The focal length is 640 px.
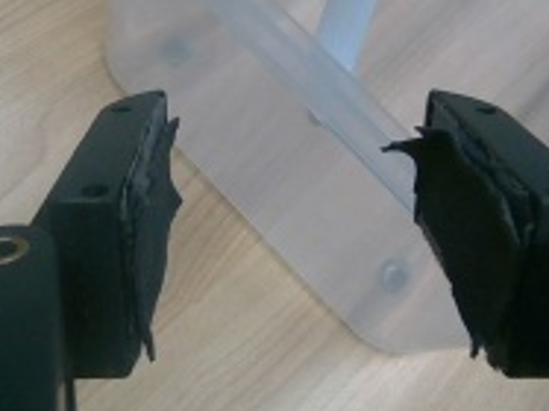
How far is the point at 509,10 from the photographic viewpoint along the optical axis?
0.306 metres

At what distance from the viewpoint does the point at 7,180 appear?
213 mm

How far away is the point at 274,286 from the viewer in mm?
230

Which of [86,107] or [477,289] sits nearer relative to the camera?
[477,289]

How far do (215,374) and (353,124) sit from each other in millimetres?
110

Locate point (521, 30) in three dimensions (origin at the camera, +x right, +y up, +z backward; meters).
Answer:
(0.118, 0.084, -0.304)

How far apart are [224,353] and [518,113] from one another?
0.171 m

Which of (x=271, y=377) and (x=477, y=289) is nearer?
(x=477, y=289)

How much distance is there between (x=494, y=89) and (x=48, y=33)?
19.3cm

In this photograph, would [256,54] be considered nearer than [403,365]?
Yes

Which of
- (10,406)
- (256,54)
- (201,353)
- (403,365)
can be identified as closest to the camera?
(10,406)

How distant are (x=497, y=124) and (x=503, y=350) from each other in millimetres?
34

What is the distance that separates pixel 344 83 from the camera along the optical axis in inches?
5.52

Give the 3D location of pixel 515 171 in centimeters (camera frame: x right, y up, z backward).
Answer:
(3.2, 0.5, -8.6)

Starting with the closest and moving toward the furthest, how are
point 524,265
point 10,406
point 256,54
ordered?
point 10,406 < point 524,265 < point 256,54

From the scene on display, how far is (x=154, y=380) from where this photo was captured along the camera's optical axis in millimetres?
209

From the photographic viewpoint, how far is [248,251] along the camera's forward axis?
23.2cm

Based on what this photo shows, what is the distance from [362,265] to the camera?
242 millimetres

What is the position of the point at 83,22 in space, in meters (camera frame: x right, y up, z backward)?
(-0.074, 0.071, -0.238)

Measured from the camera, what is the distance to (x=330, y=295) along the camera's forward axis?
9.22 inches

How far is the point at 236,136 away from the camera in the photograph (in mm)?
242

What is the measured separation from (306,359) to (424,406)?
0.046 metres

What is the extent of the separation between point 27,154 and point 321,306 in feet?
0.383
